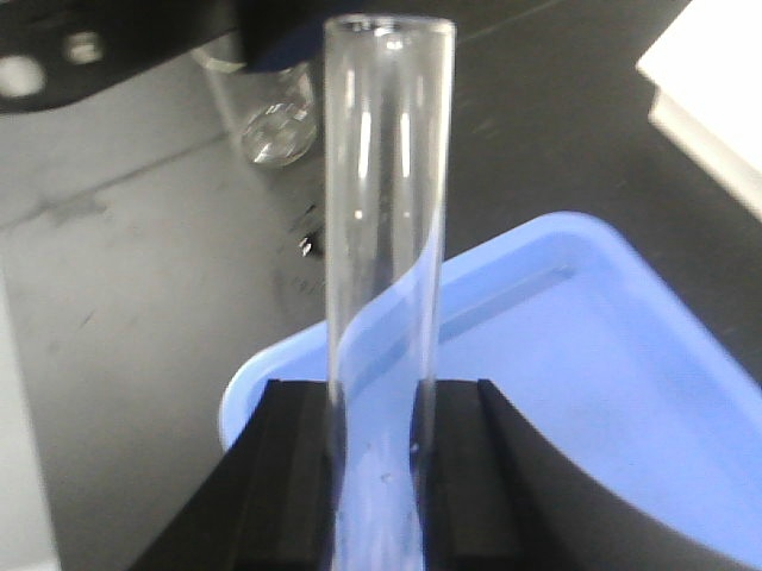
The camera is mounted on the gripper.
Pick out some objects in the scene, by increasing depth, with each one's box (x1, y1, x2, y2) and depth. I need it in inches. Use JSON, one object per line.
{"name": "blue plastic tray", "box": [219, 213, 762, 567], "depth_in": 14.7}
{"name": "white box", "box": [637, 0, 762, 220], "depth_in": 16.8}
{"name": "clear glass cup", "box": [192, 32, 318, 167], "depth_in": 16.8}

